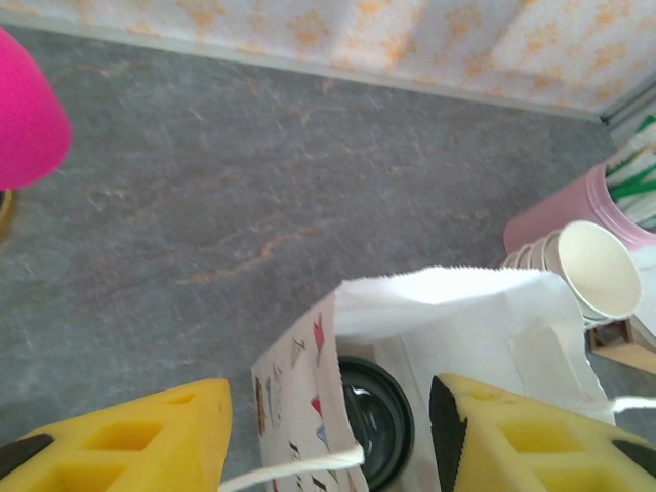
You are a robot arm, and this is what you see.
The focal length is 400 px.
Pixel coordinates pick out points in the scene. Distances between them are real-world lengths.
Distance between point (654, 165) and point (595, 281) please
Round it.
About 13cm.
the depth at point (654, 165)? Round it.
About 37cm.
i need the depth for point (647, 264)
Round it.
About 59cm.
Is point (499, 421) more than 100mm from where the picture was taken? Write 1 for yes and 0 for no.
0
